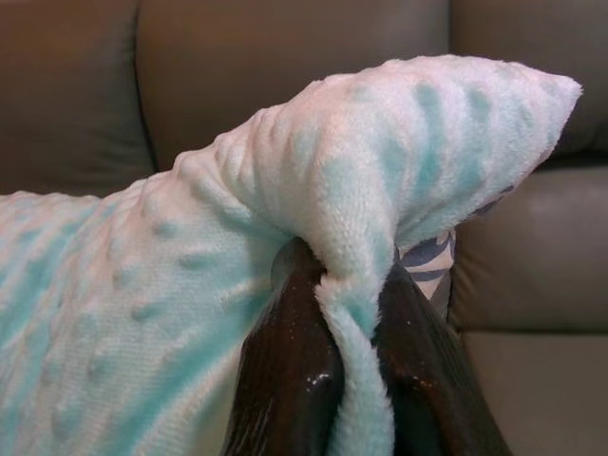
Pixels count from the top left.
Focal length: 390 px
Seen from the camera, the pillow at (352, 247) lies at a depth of 6.7 cm.
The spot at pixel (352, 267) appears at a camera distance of 6.5 cm.
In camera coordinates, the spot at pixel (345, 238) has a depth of 6.8 cm.
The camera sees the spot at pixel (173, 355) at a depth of 9.4 cm.
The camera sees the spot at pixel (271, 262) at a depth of 10.5 cm.
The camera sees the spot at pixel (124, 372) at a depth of 9.3 cm.
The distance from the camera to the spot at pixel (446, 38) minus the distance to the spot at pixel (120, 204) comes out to 42.8 cm.
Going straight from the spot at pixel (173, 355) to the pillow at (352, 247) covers 5.6 cm.
